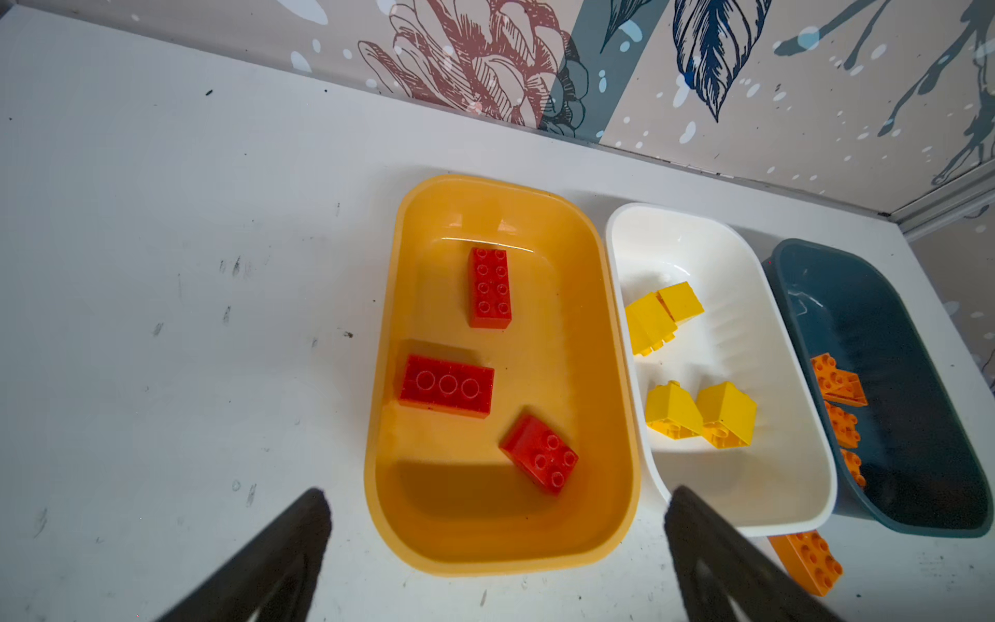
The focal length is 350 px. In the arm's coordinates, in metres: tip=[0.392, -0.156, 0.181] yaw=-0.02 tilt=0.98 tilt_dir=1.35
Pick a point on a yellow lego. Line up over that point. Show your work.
Yellow lego: at (727, 407)
Going straight down, the gripper lands at: (428, 500)
Offset right in the picture ≈ 0.238 m
Offset up in the picture ≈ 0.063 m
Picture right, in the arm's axes = (cos(yaw), sin(yaw)) = (cos(-0.02), sin(-0.02)) = (1.000, -0.020)
Picture up, in the arm's axes = (-sin(yaw), cos(yaw)) = (0.020, 1.000)
Move = offset right * picture right + offset up * picture up = 0.238 * (1.000, -0.020) + 0.063 * (0.020, 1.000) = (0.239, 0.058) m
Goal = tip + move = (0.392, -0.156) + (0.239, 0.058) = (0.631, -0.098) m
Distance to move = sqrt(0.239^2 + 0.058^2) = 0.246 m
Lined up before the move (within 0.02 m)? 0.246 >= 0.02, so no
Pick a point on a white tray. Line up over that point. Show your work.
White tray: at (768, 484)
Going straight down, the gripper lands at: (428, 500)
Offset right in the picture ≈ 0.276 m
Offset up in the picture ≈ 0.009 m
Picture right, in the arm's axes = (cos(yaw), sin(yaw)) = (cos(-0.02), sin(-0.02)) = (1.000, -0.020)
Picture up, in the arm's axes = (-sin(yaw), cos(yaw)) = (0.020, 1.000)
Move = offset right * picture right + offset up * picture up = 0.276 * (1.000, -0.020) + 0.009 * (0.020, 1.000) = (0.276, 0.003) m
Goal = tip + move = (0.392, -0.156) + (0.276, 0.003) = (0.668, -0.153) m
Distance to move = sqrt(0.276^2 + 0.003^2) = 0.276 m
Lined up before the move (within 0.02 m)? 0.276 >= 0.02, so no
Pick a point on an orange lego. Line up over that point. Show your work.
Orange lego: at (810, 562)
Going straight down, the gripper lands at: (428, 500)
Offset right in the picture ≈ 0.291 m
Offset up in the picture ≈ -0.042 m
Picture right, in the arm's axes = (cos(yaw), sin(yaw)) = (cos(-0.02), sin(-0.02)) = (1.000, -0.020)
Picture up, in the arm's axes = (-sin(yaw), cos(yaw)) = (0.020, 1.000)
Move = offset right * picture right + offset up * picture up = 0.291 * (1.000, -0.020) + (-0.042) * (0.020, 1.000) = (0.290, -0.048) m
Goal = tip + move = (0.392, -0.156) + (0.290, -0.048) = (0.682, -0.204) m
Distance to move = sqrt(0.290^2 + (-0.048)^2) = 0.294 m
Lined up before the move (within 0.02 m)? 0.294 >= 0.02, so no
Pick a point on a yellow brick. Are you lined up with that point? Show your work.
Yellow brick: at (682, 305)
Going straight down, the gripper lands at: (428, 500)
Offset right in the picture ≈ 0.214 m
Offset up in the picture ≈ 0.146 m
Picture right, in the arm's axes = (cos(yaw), sin(yaw)) = (cos(-0.02), sin(-0.02)) = (1.000, -0.020)
Picture up, in the arm's axes = (-sin(yaw), cos(yaw)) = (0.020, 1.000)
Move = offset right * picture right + offset up * picture up = 0.214 * (1.000, -0.020) + 0.146 * (0.020, 1.000) = (0.217, 0.142) m
Goal = tip + move = (0.392, -0.156) + (0.217, 0.142) = (0.609, -0.014) m
Distance to move = sqrt(0.217^2 + 0.142^2) = 0.259 m
Lined up (within 0.02 m)? 0.259 >= 0.02, so no
